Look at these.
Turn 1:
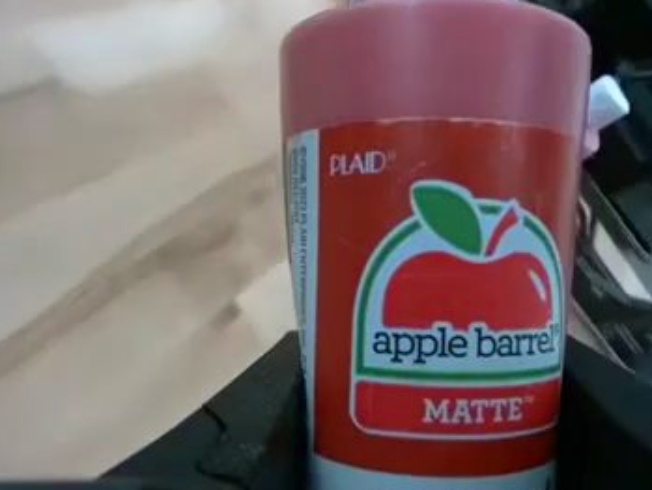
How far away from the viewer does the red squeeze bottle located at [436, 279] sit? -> 7.2 centimeters
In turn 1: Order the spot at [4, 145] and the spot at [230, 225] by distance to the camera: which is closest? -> the spot at [4, 145]
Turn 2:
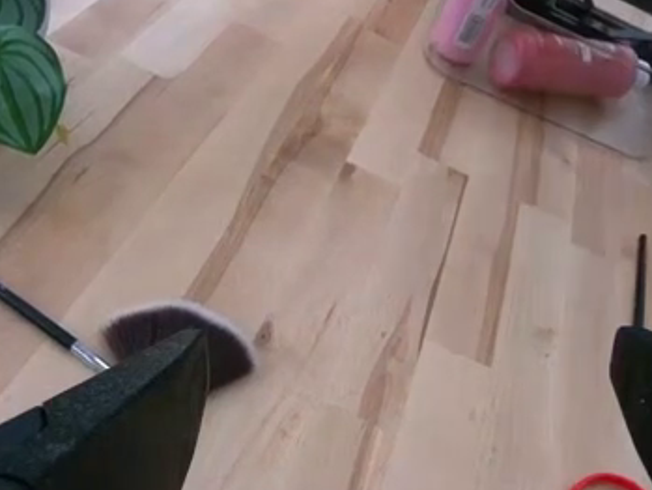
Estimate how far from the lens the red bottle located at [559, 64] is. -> 51.7 centimeters
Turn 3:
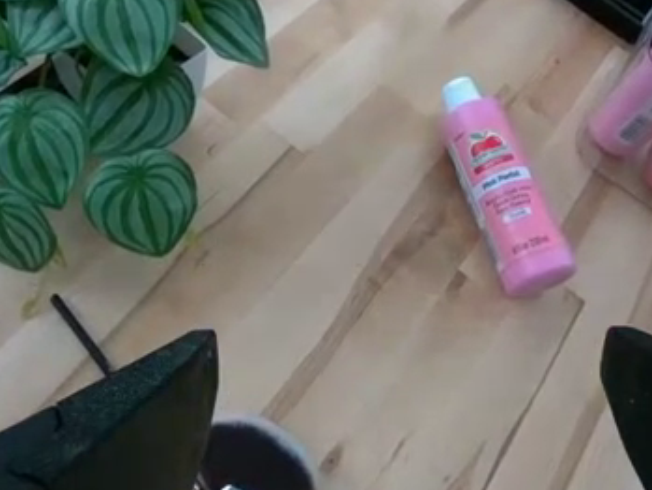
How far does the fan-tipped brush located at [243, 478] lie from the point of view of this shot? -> 31.8 centimeters
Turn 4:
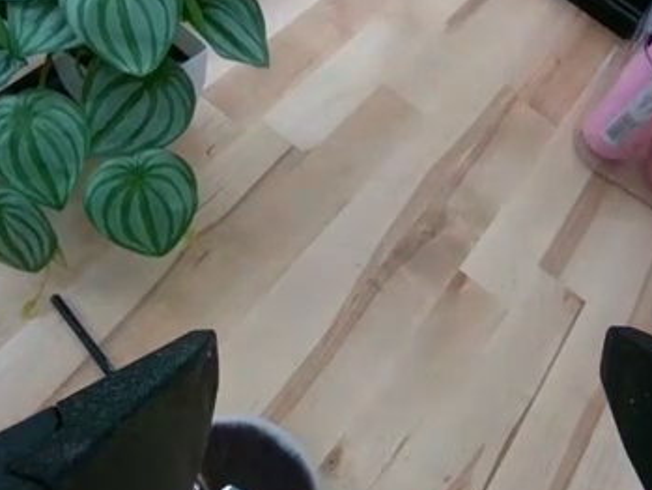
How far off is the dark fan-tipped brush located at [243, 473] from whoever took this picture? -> 31.8 centimeters
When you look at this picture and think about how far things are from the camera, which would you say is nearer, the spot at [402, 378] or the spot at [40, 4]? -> the spot at [40, 4]
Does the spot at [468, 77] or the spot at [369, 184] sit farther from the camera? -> the spot at [468, 77]
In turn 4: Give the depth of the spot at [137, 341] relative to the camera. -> 34.7 centimeters
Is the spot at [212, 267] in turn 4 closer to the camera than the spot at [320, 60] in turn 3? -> yep
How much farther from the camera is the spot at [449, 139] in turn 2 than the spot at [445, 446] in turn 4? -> 11.5 centimeters
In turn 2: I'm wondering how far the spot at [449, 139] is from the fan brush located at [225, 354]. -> 26.5 centimeters
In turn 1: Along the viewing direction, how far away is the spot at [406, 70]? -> 7.4 centimeters
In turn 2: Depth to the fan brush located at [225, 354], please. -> 29.8 centimeters
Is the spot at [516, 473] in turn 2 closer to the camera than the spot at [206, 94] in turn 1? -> yep
